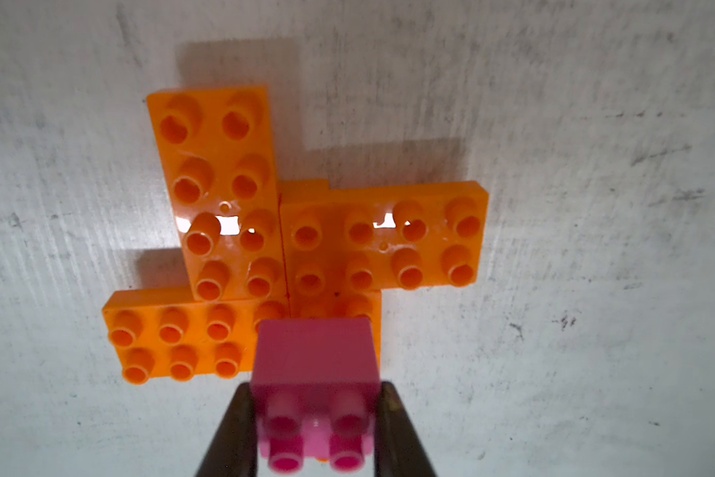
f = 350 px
In terms of width, is the orange brick near x=211, y=126 smaller than 0.7 inches? Answer yes or no. -> no
Does the pink square brick near x=316, y=375 exceed the width that fits between gripper fingers opened to 2 inches? Answer yes or no. -> no
To be horizontally centred in the wrist-camera photo, does the orange brick near x=211, y=126 need to move right or left? -> right
Up or down: where is the pink square brick near x=316, y=375 in the image relative to the orange brick near x=211, y=126? -> down
